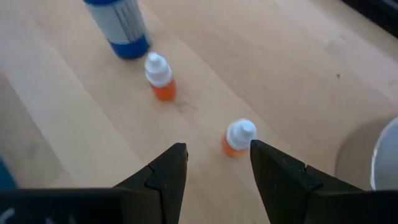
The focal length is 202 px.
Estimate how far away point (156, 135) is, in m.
0.16
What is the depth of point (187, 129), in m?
0.16
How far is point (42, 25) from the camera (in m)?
0.20
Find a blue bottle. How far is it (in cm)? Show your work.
Position in the image: (121, 28)
Opposite edges: (103, 33), (139, 11)
Size in pixels = √((139 − 103)² + (33 − 11)²) = 42 px
Actual size ≈ 3.3 cm
Depth = focal length × actual size / size in pixels = 202 × 3.3 / 42 = 15.9 cm
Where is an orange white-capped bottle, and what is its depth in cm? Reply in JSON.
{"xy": [236, 138], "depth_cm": 12.2}
